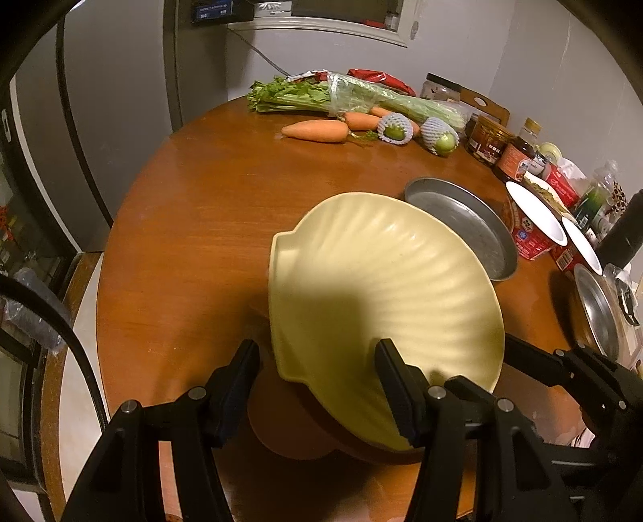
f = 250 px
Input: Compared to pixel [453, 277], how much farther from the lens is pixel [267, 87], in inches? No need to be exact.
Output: Around 6 inches
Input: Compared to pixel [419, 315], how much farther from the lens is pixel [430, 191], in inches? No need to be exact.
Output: Around 4 inches
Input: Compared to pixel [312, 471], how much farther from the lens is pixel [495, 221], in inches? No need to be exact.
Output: Around 5 inches
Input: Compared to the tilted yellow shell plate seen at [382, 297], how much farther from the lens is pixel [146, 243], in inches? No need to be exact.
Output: Around 1 inch
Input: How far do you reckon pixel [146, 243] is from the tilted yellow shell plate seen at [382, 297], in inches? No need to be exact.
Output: Around 7 inches
